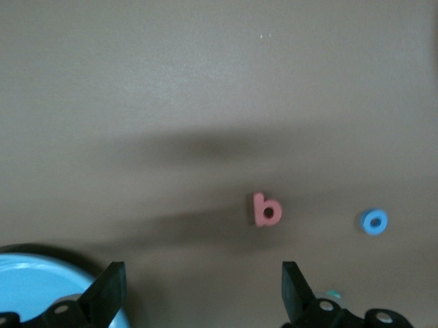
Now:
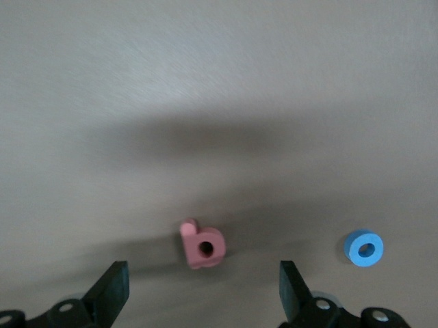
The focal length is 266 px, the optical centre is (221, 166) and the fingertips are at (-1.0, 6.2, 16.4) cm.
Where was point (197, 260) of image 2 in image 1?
[261, 220]
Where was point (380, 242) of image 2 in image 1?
[385, 216]
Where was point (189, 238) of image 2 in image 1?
[258, 204]
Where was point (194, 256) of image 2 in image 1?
[260, 217]
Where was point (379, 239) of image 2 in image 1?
[385, 214]
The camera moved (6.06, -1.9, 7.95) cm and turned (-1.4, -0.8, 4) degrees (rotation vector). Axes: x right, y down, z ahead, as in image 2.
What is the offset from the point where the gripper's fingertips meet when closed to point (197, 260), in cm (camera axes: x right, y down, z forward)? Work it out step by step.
Same point in image 1: (261, 220)
Lens distortion: small
Without the rotation = (261, 220) rotated by (1.4, 0.8, -4) degrees = (268, 210)
Parallax in x = 268 − 197 = 71 px
Pixels from centre = 268 − 221 = 47 px
Depth = (focal length × move right − pixels from centre × move ahead) ÷ parallax = (266 × 6.06 − 47 × 7.95) ÷ 71 = (1611.96 − 373.65) ÷ 71 = 1238.31 ÷ 71 = 17.4 cm
Right of the camera = (x − centre x) × depth ÷ focal length = (197 − 221) × 17.4 ÷ 266 = -1.6 cm
Down from the camera = (y − centre y) × depth ÷ focal length = (260 − 166) × 17.4 ÷ 266 = 6.1 cm
Offset = (right, down, depth) − fingertips = (-1.6, 6.1, 17.4) − (-1.0, 6.2, 16.4) = (-0.6, -0.1, 1.0) cm
If I closed now, would that point be between the fingertips? maybe
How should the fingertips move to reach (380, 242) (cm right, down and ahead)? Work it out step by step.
Same point in image 1: (385, 216)
Lens distortion: small
Without the rotation = (385, 216) rotated by (1.4, 0.8, -4) degrees = (392, 198)
Parallax in y = 198 − 242 = -44 px
Pixels from centre = 198 − 166 = 32 px
Depth = (focal length × move down − pixels from centre × move ahead) ÷ parallax = (266 × (-1.9) − 32 × 7.95) ÷ (-44) = (-505.4 − 254.4) ÷ (-44) = -759.8 ÷ (-44) = 17.3 cm
Right of the camera = (x − centre x) × depth ÷ focal length = (380 − 221) × 17.3 ÷ 266 = 10.3 cm
Down from the camera = (y − centre y) × depth ÷ focal length = (242 − 166) × 17.3 ÷ 266 = 4.9 cm
Offset = (right, down, depth) − fingertips = (10.3, 4.9, 17.3) − (-1.0, 6.2, 16.4) = (11.3, -1.3, 0.9) cm
If I closed now, would that point be between the fingertips? no
